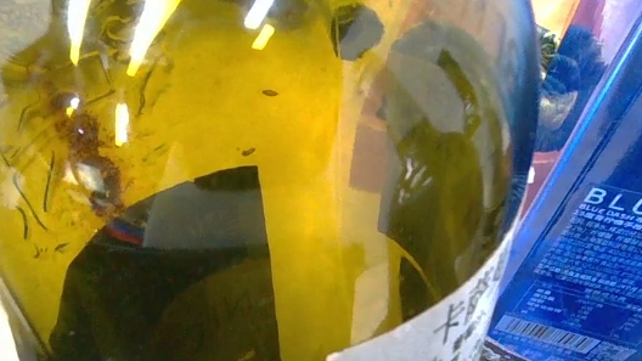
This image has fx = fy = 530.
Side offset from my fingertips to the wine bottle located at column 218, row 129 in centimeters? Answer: left 0.5 centimeters
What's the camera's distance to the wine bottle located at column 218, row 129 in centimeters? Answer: 5.5 centimeters
